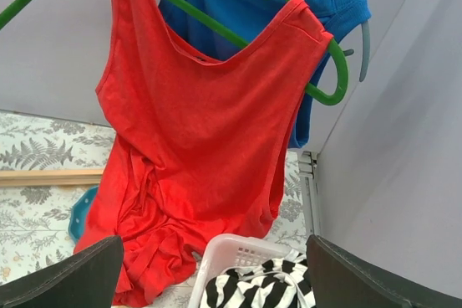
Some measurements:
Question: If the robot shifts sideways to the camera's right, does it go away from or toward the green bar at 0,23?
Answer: Away from

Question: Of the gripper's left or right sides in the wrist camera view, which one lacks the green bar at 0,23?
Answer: Right

